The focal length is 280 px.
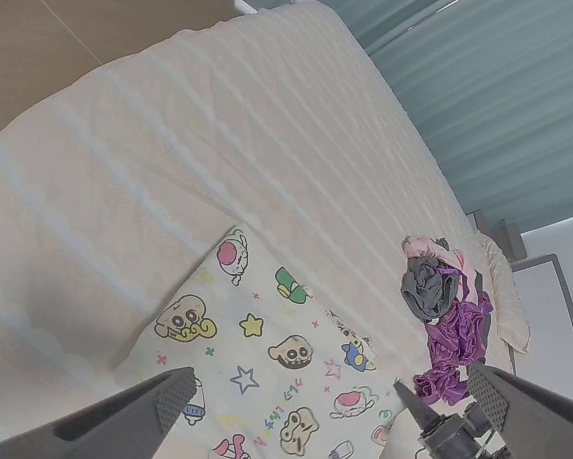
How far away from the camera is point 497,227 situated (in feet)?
5.898

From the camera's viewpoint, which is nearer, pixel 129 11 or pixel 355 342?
pixel 355 342

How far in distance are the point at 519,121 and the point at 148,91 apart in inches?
70.67

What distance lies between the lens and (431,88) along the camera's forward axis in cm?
131.4

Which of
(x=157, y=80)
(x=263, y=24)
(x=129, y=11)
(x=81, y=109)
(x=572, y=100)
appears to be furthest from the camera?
(x=572, y=100)

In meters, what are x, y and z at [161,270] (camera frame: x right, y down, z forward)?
(-0.117, 0.037, 0.254)

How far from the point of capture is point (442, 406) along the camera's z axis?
51.9cm

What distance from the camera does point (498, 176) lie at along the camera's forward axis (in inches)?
59.62

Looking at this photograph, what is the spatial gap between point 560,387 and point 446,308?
1292mm

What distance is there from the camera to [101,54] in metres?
0.707

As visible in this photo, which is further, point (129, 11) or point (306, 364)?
point (129, 11)

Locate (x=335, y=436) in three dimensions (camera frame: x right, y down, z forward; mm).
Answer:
(47, 232, 268)

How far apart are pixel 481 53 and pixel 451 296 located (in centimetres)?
130.9

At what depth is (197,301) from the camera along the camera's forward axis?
23.9 cm

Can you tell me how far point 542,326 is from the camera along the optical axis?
119.7 cm

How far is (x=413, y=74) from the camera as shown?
51.22 inches

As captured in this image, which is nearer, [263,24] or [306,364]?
[306,364]

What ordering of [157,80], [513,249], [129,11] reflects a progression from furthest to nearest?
1. [513,249]
2. [129,11]
3. [157,80]

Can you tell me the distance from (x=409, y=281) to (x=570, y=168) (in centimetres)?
174.2

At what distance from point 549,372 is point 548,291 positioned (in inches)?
20.90

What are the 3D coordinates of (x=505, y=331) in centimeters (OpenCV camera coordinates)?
(110.7, 53.0, 112.6)

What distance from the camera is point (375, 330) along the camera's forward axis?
442 mm

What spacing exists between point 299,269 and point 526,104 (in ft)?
5.494
